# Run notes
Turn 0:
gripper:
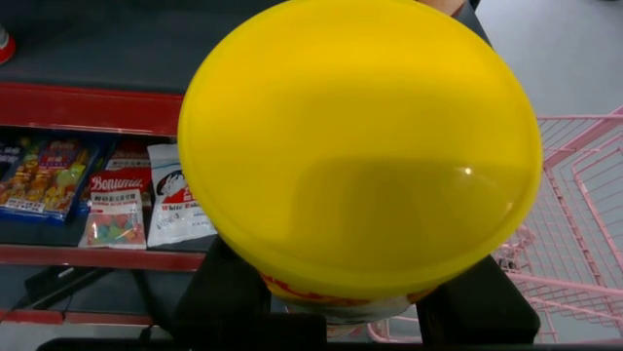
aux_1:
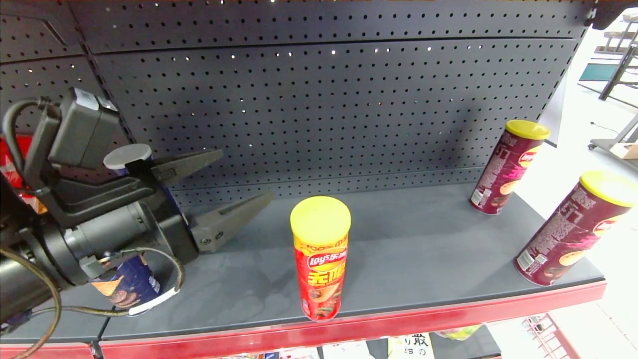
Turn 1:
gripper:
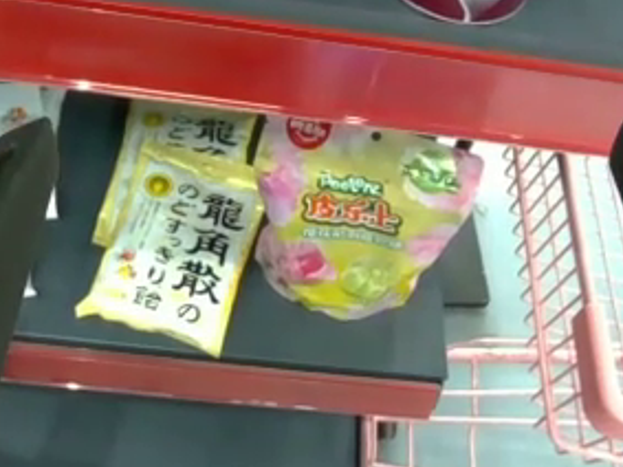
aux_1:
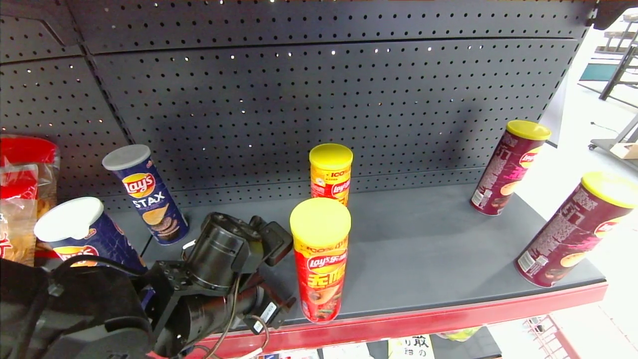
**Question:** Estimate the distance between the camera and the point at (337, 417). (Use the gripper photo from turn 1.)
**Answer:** About 1044 millimetres.

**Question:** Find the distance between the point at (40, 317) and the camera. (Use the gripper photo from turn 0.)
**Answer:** About 926 millimetres.

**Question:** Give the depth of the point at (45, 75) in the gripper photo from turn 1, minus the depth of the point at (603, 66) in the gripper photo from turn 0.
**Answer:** -1642 millimetres.

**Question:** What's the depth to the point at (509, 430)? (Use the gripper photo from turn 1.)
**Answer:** About 1161 millimetres.

